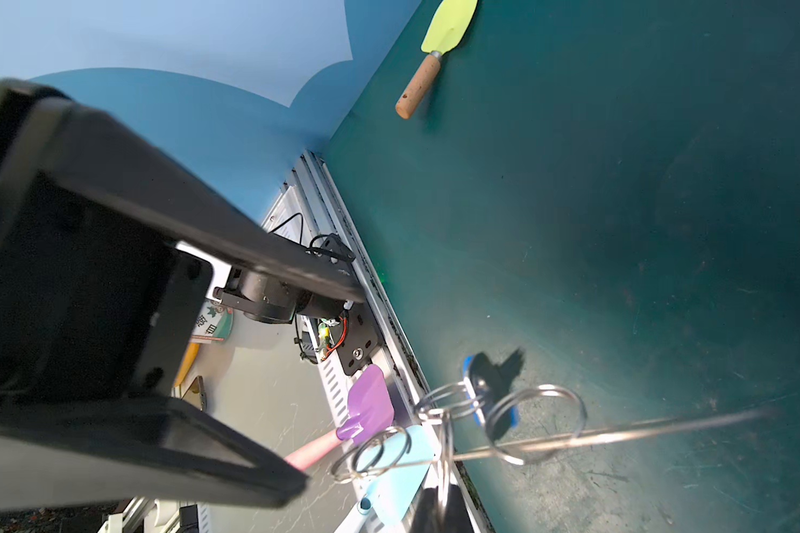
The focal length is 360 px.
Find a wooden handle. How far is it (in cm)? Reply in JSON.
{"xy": [424, 77], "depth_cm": 45.8}
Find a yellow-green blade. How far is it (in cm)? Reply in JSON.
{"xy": [445, 23], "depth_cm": 48.0}
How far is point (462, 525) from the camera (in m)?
0.076
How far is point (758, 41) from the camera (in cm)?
26.4
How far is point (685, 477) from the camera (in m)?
0.238
